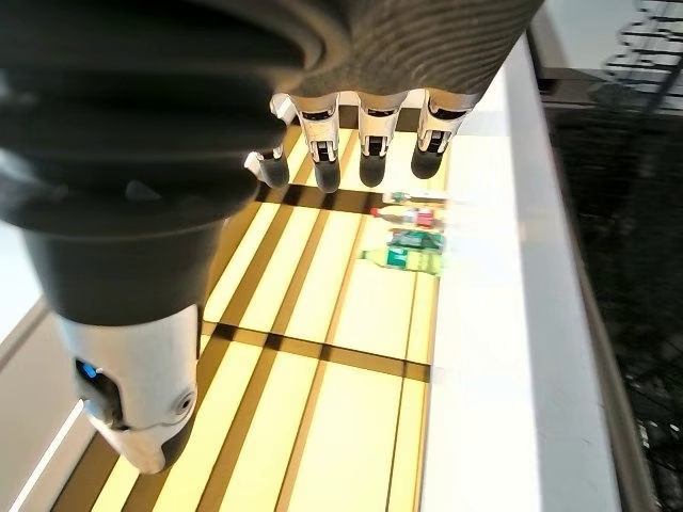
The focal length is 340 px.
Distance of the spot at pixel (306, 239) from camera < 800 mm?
no
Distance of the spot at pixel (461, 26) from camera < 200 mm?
yes
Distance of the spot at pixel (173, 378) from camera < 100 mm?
yes
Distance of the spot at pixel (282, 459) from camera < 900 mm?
yes
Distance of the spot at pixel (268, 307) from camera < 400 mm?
no
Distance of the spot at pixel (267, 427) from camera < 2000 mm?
yes
